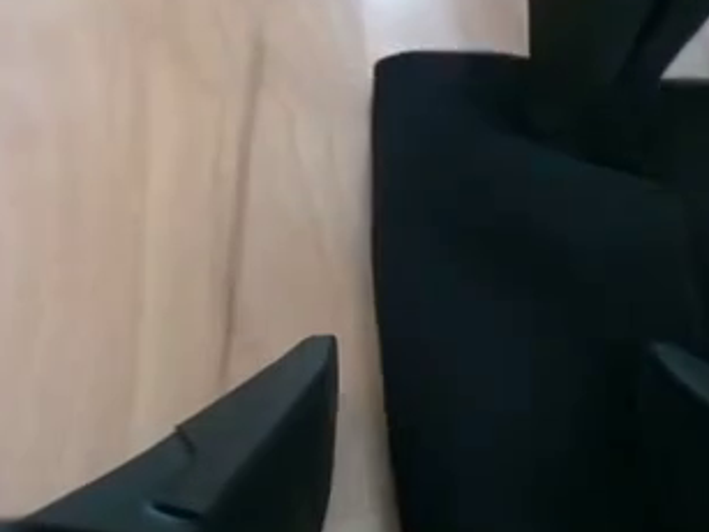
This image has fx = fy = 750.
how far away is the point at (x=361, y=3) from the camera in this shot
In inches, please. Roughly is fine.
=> roughly 7 inches
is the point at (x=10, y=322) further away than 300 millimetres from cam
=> no
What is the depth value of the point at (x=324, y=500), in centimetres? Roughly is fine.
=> roughly 10 centimetres
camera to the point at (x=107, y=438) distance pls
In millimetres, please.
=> roughly 109 millimetres
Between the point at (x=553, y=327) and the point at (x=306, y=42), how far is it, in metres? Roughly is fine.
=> roughly 0.09 metres
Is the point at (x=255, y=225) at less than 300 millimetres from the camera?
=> yes
